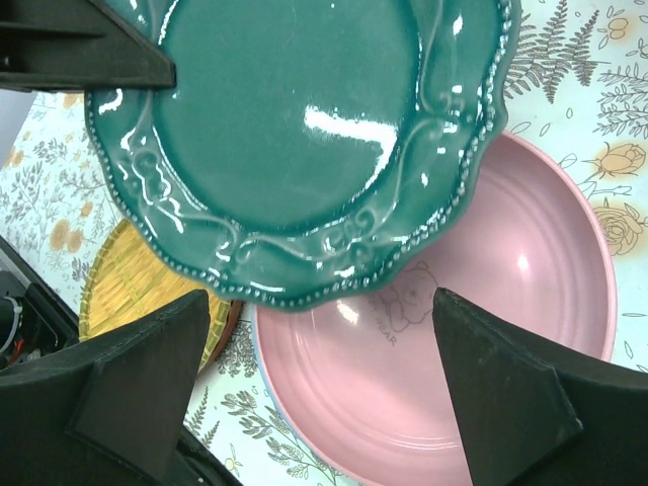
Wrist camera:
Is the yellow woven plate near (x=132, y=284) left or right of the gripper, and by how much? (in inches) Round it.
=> left 7
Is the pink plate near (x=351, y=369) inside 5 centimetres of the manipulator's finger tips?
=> No.
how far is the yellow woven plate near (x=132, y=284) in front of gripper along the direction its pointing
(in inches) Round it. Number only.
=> 5
